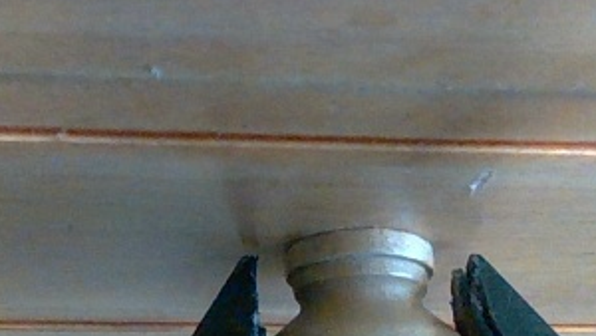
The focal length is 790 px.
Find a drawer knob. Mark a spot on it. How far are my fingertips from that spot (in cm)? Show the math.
Where the fingertips would meet: at (337, 281), depth ≈ 10.0 cm
Drawer knob: at (366, 333), depth ≈ 8.4 cm
Forward = object depth − fingertip depth = 8.4 − 10.0 = -1.6 cm
Right of the fingertips ≈ 0.2 cm
Down from the fingertips ≈ 0.2 cm
Total distance = √(forward² + right² + down²) = √((-1.6)² + 0.2² + 0.2²) = 1.6 cm
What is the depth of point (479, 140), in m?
0.069
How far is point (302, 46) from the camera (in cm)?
5.6
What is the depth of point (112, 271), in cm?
9.7
